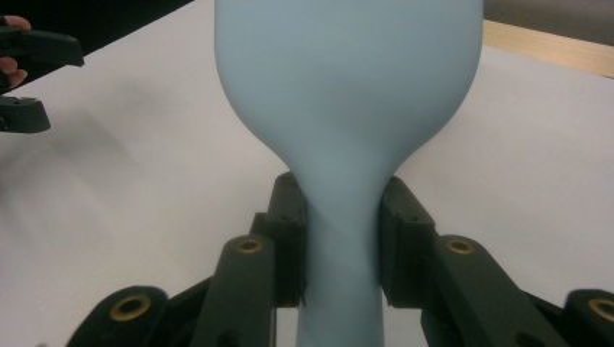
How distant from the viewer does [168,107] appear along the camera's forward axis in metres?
0.339

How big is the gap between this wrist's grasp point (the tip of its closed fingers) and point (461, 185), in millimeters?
157

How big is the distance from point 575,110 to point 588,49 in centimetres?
15.3

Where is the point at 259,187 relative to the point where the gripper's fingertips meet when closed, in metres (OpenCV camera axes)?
(-0.046, 0.004, 0.141)

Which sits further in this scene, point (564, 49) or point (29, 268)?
point (564, 49)

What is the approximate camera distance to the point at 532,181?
22.5cm

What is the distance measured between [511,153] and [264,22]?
23.9 cm

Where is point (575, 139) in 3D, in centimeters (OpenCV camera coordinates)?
(21.0, -2.7, 24.4)

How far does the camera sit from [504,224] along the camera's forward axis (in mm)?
207

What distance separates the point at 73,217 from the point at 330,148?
0.267 meters

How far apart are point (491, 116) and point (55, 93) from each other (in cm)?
48.4

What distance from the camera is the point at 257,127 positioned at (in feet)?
0.291

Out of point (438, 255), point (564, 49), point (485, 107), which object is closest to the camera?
point (438, 255)

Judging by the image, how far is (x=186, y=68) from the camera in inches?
15.12

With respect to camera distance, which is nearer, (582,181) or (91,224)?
(582,181)

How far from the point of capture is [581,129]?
0.818ft

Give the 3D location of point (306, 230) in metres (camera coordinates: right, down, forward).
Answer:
(0.000, 0.016, 0.087)

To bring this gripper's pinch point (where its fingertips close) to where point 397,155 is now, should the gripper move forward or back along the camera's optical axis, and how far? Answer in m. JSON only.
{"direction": "back", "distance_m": 0.026}

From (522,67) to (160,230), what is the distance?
364 mm

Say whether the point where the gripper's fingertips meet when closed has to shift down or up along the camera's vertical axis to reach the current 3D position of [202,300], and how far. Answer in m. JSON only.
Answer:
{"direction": "down", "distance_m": 0.020}

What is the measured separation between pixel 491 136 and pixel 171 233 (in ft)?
0.867

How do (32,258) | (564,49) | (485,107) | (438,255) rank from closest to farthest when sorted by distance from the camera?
(438,255)
(32,258)
(485,107)
(564,49)

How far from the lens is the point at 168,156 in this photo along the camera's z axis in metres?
0.290

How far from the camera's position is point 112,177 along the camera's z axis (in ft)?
0.923

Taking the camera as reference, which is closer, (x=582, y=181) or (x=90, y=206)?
(x=582, y=181)

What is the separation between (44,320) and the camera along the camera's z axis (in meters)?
0.205

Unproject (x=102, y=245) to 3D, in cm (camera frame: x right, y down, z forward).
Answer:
(-15.4, 5.4, 23.6)
